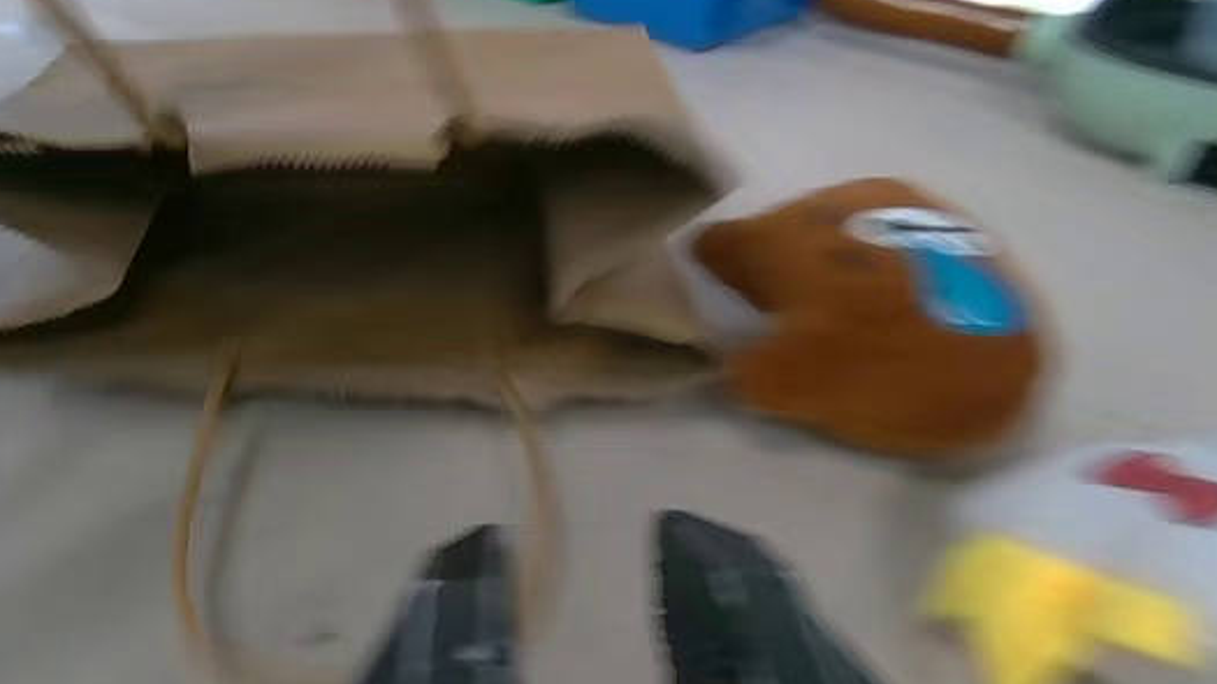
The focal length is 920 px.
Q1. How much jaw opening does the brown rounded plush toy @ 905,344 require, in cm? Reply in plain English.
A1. The true width of the brown rounded plush toy @ 905,344 is 7.6 centimetres.

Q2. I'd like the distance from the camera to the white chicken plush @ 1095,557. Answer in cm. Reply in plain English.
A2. The camera sees the white chicken plush @ 1095,557 at a depth of 17.4 centimetres.

